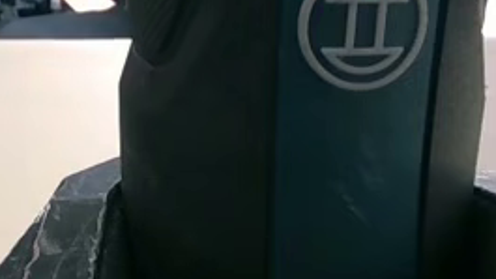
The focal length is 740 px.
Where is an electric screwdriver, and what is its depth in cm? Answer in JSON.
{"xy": [309, 29], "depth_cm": 6.3}
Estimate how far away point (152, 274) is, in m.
0.08
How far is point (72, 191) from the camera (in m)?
0.08
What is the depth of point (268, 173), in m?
0.07
